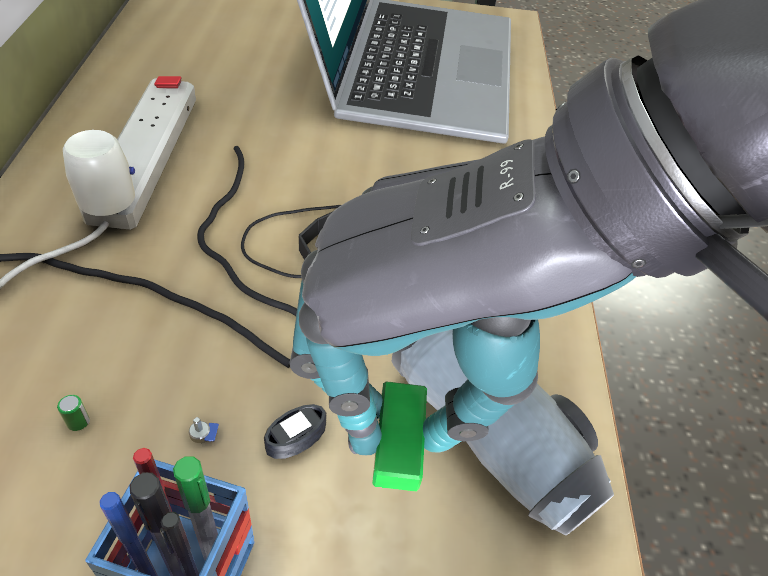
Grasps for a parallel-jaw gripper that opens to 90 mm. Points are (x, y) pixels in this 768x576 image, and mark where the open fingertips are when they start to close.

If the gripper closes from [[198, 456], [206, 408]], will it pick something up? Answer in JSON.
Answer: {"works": true}

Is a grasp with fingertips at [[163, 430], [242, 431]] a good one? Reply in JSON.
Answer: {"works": true}

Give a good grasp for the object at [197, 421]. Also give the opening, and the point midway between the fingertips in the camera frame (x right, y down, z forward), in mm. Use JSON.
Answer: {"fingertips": [[199, 452], [207, 411]], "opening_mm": 38, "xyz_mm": [-147, 117, 539]}

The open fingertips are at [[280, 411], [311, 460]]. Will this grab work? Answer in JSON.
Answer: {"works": true}

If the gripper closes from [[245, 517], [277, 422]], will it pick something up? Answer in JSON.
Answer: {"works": false, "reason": "blocked"}

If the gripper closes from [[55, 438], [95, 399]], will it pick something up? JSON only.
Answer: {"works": true}

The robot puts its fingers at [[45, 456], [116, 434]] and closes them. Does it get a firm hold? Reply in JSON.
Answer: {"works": false, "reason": "misses"}

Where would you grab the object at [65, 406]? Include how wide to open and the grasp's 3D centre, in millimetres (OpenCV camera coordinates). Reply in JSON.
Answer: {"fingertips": [[51, 431], [100, 406]], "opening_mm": 39, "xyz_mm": [-249, 106, 536]}

